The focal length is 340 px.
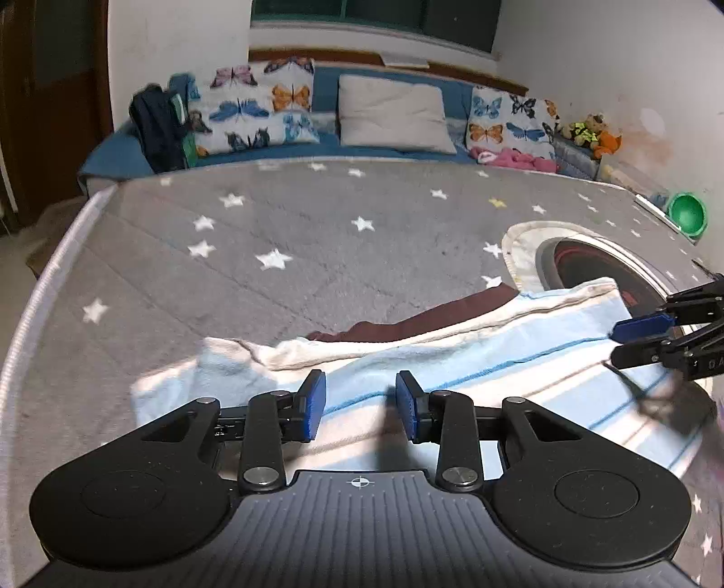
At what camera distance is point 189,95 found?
1160 millimetres

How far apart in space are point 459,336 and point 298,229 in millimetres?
177

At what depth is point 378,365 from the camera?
172 millimetres

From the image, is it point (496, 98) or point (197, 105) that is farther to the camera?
point (496, 98)

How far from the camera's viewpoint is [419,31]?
2.002 m

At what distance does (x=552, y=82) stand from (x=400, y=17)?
4.023 ft

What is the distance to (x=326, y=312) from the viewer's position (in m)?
0.230

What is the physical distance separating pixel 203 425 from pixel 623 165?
2.193 meters

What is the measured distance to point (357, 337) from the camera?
20.7cm

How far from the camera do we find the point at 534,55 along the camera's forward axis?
1823mm

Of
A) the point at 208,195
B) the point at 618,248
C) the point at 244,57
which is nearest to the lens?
the point at 208,195

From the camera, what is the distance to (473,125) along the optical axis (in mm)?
1715

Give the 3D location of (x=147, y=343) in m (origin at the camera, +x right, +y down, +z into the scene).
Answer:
(-0.140, 0.029, 0.188)

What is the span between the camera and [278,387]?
15.9 cm

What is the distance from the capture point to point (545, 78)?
5.978 feet

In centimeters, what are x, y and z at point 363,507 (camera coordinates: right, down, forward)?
(0.0, 3.7, 5.2)

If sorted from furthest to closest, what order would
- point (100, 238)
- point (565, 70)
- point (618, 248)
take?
point (565, 70) → point (618, 248) → point (100, 238)

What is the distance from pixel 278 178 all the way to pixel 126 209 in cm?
18.9

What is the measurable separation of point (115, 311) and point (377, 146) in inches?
58.41

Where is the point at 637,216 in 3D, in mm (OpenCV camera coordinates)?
(606, -180, 547)

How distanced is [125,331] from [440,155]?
1619mm

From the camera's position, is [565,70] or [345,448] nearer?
[345,448]
